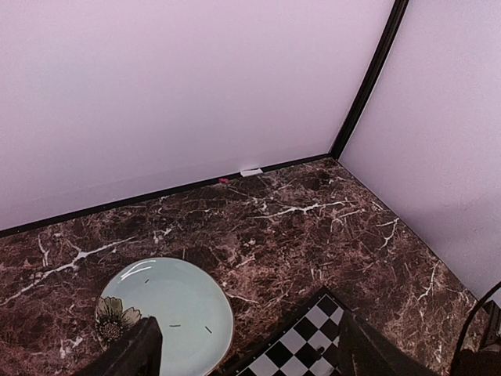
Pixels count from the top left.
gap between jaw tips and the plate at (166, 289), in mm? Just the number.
325
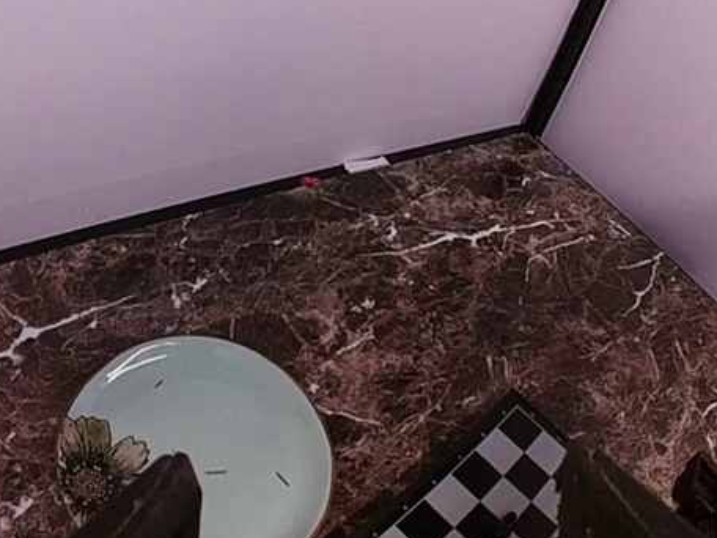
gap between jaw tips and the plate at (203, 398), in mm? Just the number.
330
